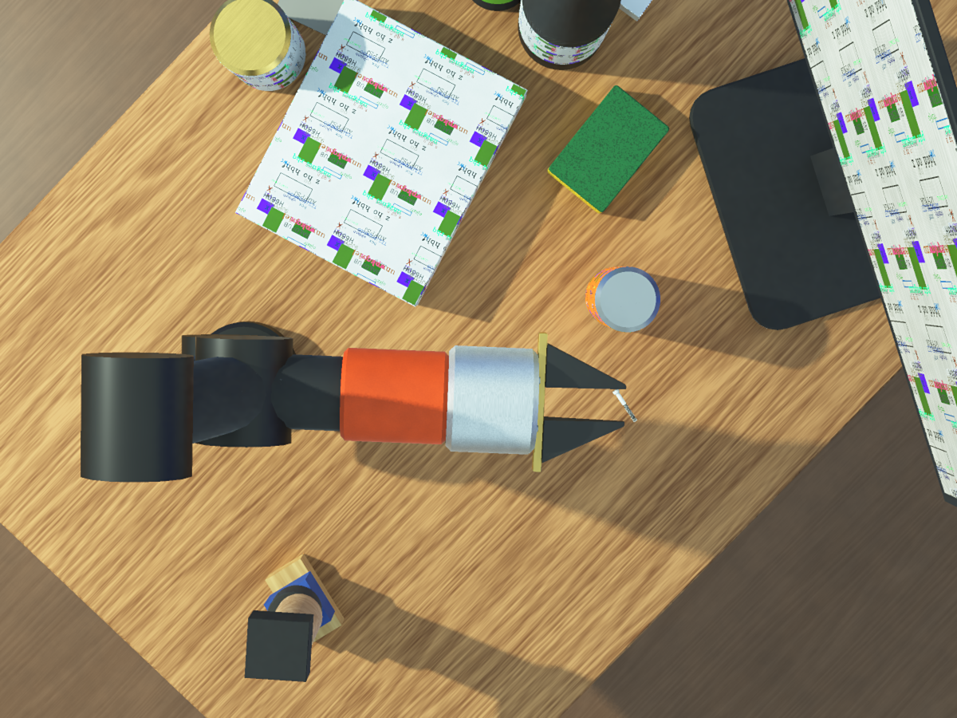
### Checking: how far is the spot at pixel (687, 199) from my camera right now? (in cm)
149cm

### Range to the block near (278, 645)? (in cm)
129cm

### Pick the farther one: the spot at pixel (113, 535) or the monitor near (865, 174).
the spot at pixel (113, 535)

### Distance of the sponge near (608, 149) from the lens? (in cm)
145cm

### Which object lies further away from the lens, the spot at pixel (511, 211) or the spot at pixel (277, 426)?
the spot at pixel (511, 211)

